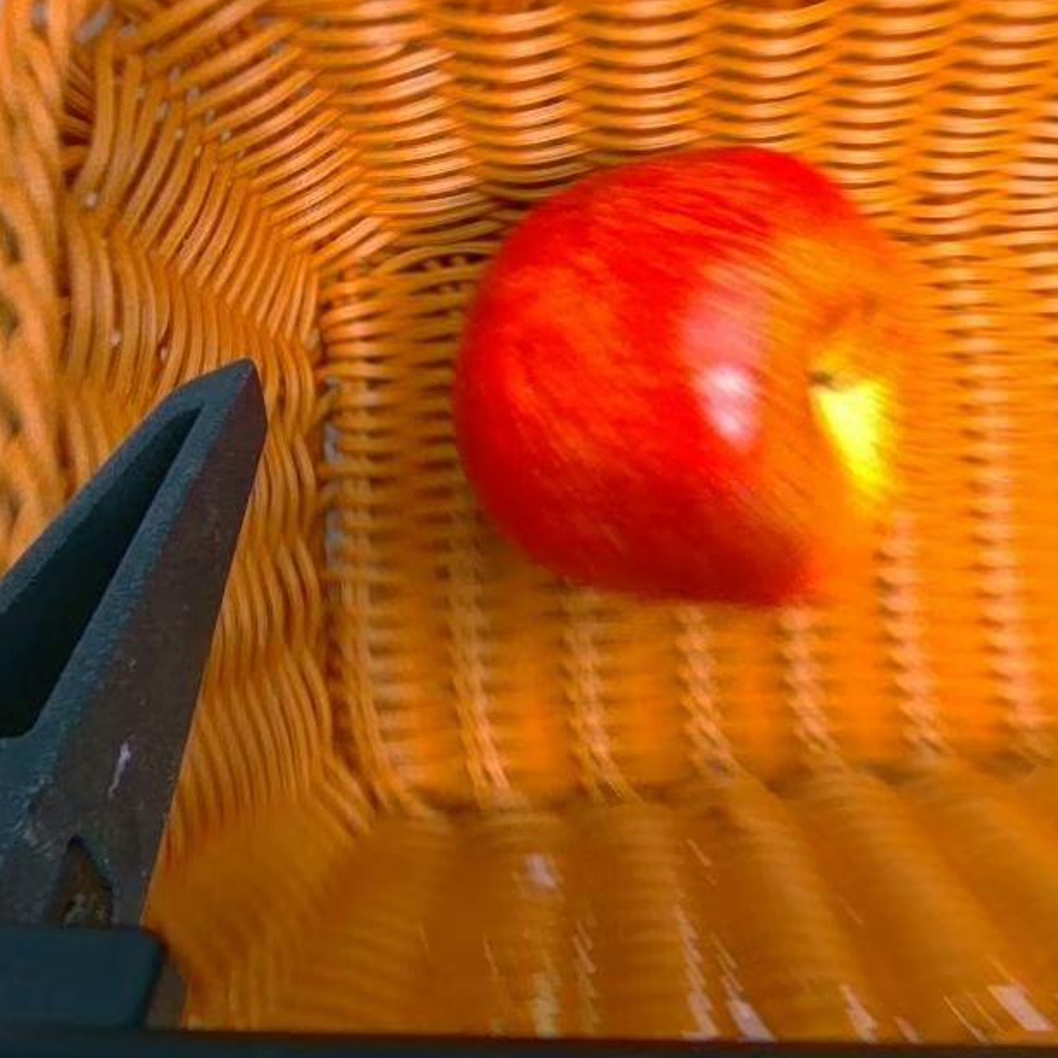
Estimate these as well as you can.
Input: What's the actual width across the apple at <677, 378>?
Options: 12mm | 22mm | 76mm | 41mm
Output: 76mm
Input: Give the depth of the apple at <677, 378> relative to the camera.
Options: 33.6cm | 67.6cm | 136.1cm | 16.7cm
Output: 16.7cm
